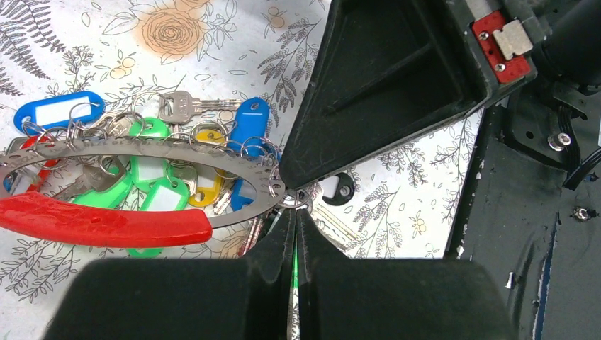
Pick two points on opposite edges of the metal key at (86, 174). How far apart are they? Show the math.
Actual size ≈ 1.4 cm
Endpoints: (84, 165), (90, 189)
Apparent size = √((90 - 84)² + (189 - 165)²) = 25 px
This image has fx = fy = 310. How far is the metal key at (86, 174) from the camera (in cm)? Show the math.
Distance from the camera = focal length × actual size / apparent size = 310 × 1.4 / 25 = 17.4 cm
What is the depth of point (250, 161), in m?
0.166
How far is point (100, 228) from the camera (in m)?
0.132
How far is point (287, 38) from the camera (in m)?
0.230
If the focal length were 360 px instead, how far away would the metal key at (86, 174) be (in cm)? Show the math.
Distance from the camera = focal length × actual size / apparent size = 360 × 1.4 / 25 = 20.2 cm
